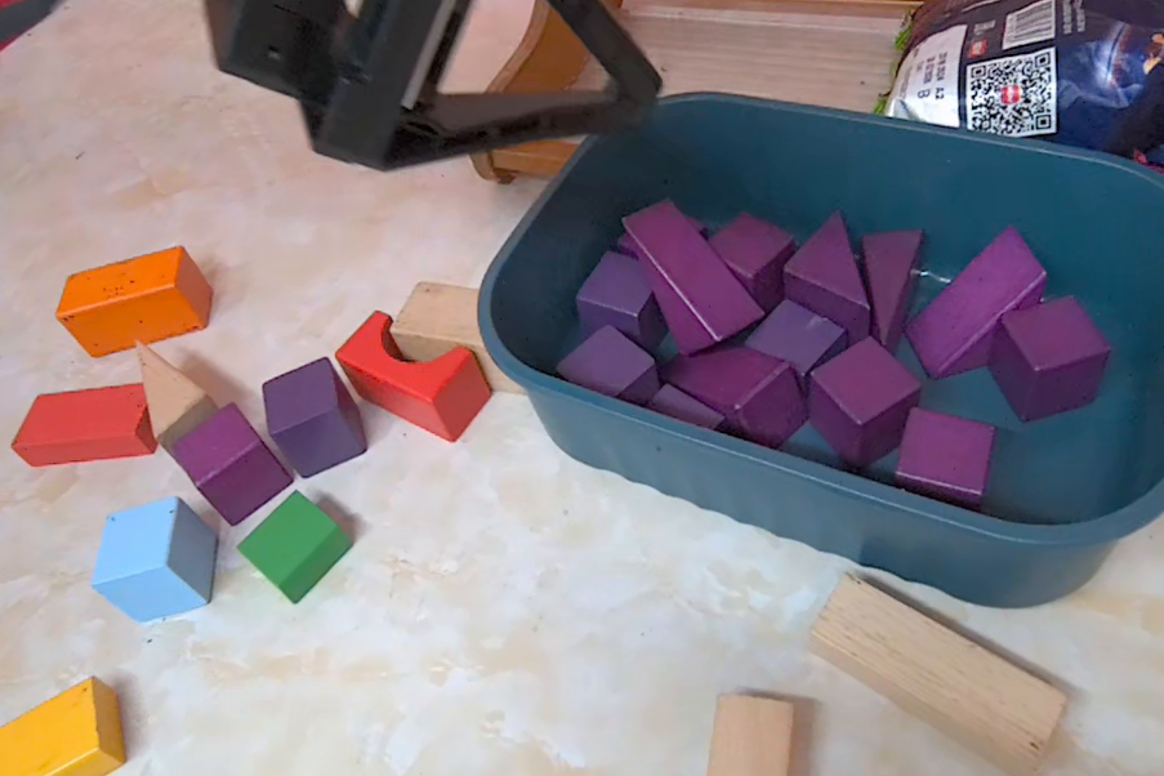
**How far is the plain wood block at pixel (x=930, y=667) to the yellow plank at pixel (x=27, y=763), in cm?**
Somewhere around 30.5 cm.

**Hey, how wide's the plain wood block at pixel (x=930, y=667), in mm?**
Something like 29 mm.

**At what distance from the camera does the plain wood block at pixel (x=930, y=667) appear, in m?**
Its depth is about 0.273 m.

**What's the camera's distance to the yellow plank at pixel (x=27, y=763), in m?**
Close to 0.297 m.

